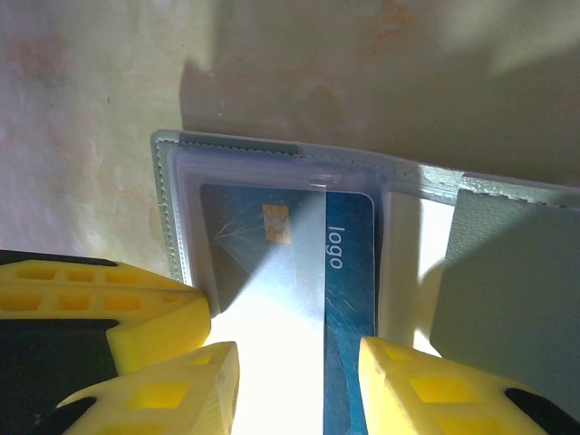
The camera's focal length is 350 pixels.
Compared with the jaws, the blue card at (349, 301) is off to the right.
